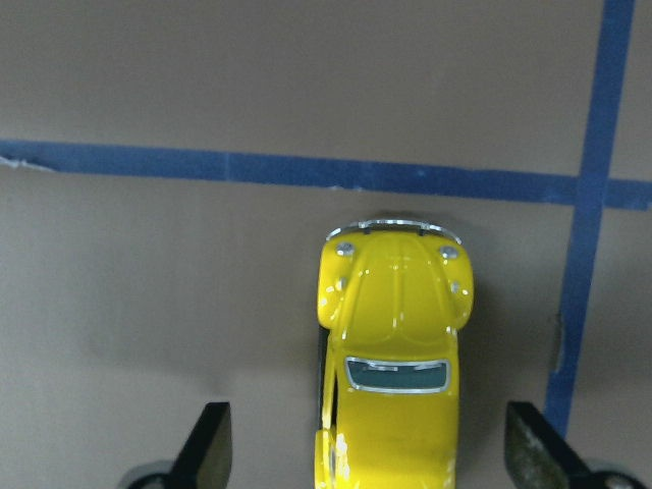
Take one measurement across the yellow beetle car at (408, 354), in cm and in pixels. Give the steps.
Physical size: about 4.2 cm
Edges: (322, 353), (458, 356)
Apparent size = sqrt((458 - 322)^2 + (356 - 353)^2) = 136 px
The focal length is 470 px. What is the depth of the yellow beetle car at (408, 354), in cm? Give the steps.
Depth = focal length * physical size / apparent size = 470 * 4.2 / 136 = 14.5 cm
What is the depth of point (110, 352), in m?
0.168
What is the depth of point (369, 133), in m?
0.156
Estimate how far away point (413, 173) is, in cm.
15.8
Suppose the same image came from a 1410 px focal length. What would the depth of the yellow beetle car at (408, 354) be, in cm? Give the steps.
Depth = focal length * physical size / apparent size = 1410 * 4.2 / 136 = 43.5 cm
